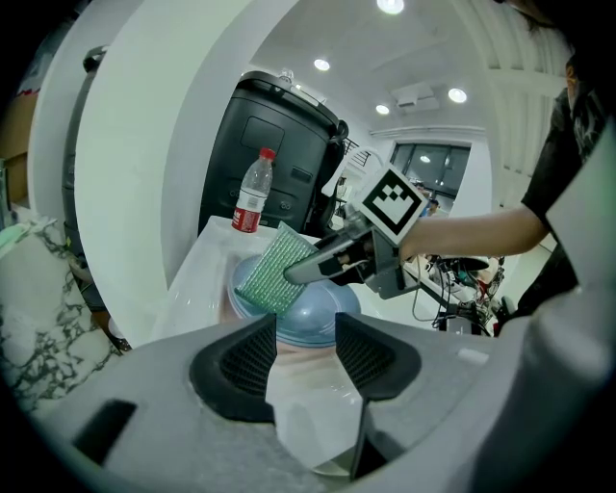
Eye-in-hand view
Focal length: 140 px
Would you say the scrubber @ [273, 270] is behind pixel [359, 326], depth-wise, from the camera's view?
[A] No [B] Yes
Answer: [B] Yes
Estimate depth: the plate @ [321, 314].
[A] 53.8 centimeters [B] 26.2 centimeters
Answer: [B] 26.2 centimeters
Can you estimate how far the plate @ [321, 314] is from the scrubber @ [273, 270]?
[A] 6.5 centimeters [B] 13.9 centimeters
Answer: [B] 13.9 centimeters
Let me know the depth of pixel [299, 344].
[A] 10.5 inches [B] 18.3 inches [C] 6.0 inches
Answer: [C] 6.0 inches
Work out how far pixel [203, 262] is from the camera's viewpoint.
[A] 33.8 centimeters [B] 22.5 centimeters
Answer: [B] 22.5 centimeters
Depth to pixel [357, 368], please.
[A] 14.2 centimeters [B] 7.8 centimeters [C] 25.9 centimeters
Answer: [B] 7.8 centimeters
